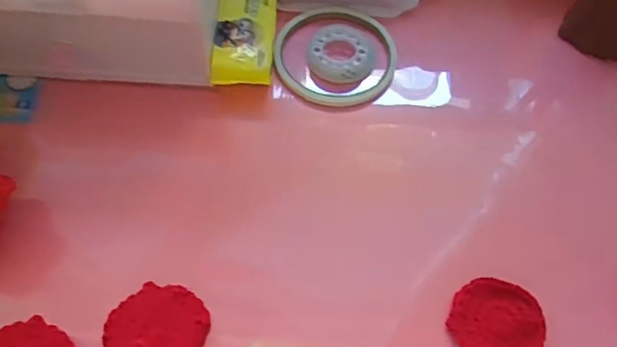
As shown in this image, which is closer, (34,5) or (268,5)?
(34,5)

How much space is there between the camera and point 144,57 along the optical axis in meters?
0.38

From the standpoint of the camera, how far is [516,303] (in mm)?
293

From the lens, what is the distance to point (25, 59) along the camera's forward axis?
0.36 m

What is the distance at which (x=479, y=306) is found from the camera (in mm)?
294

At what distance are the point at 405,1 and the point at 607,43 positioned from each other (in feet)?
0.51

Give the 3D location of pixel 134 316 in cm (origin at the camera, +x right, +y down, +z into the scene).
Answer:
(-9.4, 7.7, 28.4)

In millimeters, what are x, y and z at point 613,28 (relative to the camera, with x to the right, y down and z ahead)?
(222, -105, 381)

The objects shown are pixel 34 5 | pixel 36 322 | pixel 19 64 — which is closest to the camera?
pixel 36 322

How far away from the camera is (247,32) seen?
1.214ft

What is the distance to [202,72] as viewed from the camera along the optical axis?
367mm

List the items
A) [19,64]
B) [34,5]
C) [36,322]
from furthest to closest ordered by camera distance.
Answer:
[19,64]
[34,5]
[36,322]

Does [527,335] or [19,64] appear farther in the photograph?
[19,64]

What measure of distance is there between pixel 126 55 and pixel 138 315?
19.2 centimetres

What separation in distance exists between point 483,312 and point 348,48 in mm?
212

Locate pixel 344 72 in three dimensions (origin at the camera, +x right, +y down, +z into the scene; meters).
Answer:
(0.026, -0.071, 0.371)

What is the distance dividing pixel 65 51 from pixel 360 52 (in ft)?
0.68

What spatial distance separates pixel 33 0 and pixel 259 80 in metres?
0.14

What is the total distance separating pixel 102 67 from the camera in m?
0.39

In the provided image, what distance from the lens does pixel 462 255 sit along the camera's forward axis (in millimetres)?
904

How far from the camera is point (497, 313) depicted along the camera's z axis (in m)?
0.29

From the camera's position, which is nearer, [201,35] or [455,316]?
[455,316]

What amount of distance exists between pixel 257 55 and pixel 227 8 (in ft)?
0.17
